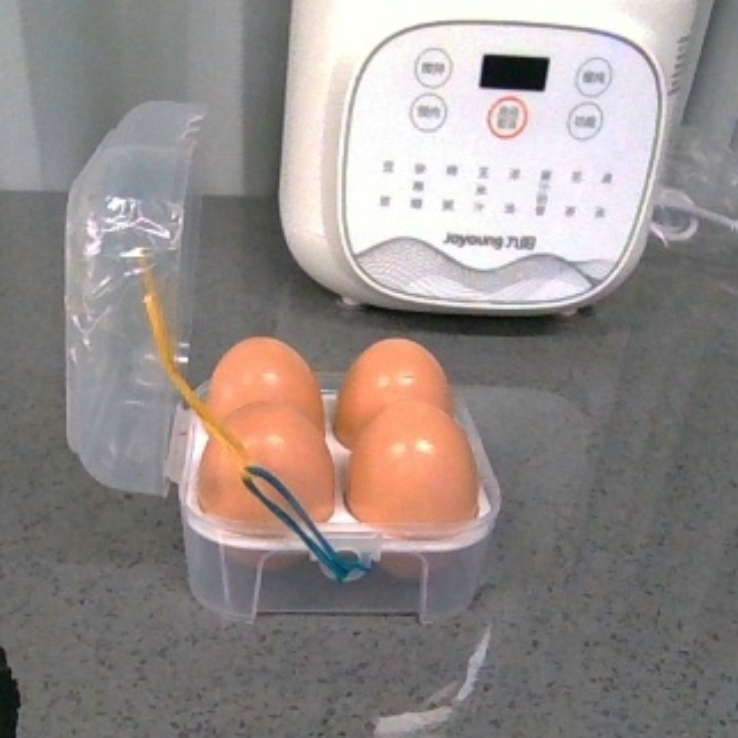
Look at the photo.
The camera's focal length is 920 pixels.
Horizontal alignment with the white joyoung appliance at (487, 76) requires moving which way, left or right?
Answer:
Aligning the TCP with the white joyoung appliance at (487, 76) requires a shift to the right.
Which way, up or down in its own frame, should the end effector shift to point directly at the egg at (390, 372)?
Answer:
In the gripper's frame, the vertical direction toward the egg at (390, 372) is down.
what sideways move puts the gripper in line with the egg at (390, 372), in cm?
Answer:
To be in line with the egg at (390, 372), the fingertips should slide 2.1 cm to the right.
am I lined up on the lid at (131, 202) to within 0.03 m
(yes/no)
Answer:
No.
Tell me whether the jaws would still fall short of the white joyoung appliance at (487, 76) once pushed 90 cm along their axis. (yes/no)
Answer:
No.
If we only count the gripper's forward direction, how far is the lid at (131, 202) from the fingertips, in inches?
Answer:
The lid at (131, 202) lies ahead of the gripper tips, along the gripper axis, by 6.0 in.
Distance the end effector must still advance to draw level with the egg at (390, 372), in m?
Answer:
The fingertips would draw level with the egg at (390, 372) after a forward move of 0.216 m.
